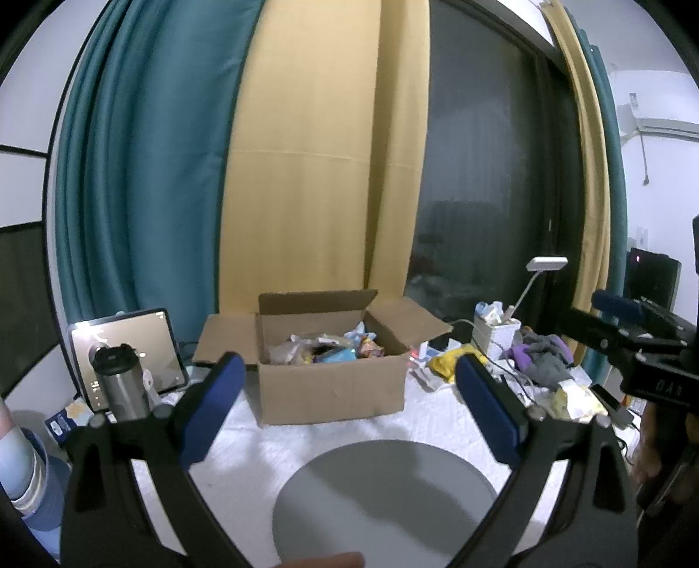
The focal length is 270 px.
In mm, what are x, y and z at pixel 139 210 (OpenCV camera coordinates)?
(-408, -141, 394)

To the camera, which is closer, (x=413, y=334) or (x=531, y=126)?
(x=413, y=334)

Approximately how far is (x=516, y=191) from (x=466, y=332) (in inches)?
22.94

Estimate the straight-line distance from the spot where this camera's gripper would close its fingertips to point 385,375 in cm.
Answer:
35.1

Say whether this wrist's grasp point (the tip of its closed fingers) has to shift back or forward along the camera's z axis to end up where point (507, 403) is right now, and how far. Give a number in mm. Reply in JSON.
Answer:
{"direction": "back", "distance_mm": 58}

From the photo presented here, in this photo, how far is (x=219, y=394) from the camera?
0.086 metres

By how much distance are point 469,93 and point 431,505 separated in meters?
1.066

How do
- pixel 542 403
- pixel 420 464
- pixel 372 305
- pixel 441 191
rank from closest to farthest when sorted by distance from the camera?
pixel 420 464 → pixel 542 403 → pixel 372 305 → pixel 441 191

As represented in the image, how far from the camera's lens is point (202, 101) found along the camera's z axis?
389 millimetres

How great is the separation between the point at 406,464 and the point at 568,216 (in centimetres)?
119.7

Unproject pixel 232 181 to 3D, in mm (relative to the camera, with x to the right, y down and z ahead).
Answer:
(-226, -197, 463)

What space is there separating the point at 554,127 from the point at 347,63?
1.054 metres

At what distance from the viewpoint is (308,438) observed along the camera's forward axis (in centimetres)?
39.9

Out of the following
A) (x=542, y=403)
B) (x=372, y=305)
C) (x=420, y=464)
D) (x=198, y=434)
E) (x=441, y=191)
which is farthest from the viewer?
(x=441, y=191)

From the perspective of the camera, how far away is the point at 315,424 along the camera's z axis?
436mm

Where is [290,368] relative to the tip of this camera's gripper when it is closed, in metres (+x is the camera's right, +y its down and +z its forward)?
(-0.090, 0.099, 0.270)

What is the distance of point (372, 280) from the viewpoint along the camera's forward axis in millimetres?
645

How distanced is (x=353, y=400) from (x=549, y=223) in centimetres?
110.8

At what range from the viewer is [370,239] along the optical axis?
0.627m

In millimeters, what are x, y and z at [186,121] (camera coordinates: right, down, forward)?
(-319, -320, 388)

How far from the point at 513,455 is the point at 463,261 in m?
0.929

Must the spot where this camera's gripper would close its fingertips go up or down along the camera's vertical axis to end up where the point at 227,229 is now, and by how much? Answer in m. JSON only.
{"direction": "up", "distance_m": 0.144}

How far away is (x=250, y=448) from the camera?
35.4 cm

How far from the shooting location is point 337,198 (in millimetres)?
570

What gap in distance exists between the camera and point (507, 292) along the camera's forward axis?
99.5 cm

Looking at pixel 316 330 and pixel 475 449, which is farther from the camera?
pixel 316 330
